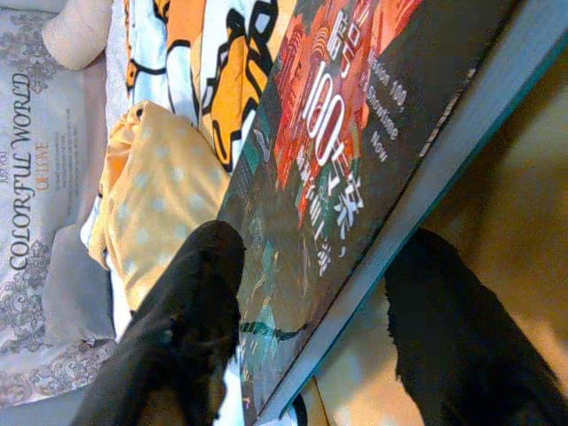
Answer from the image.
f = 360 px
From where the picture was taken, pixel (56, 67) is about 982 millimeters away.
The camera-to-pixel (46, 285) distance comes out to 1093 millimeters.
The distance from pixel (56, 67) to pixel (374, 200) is 1181 millimeters.
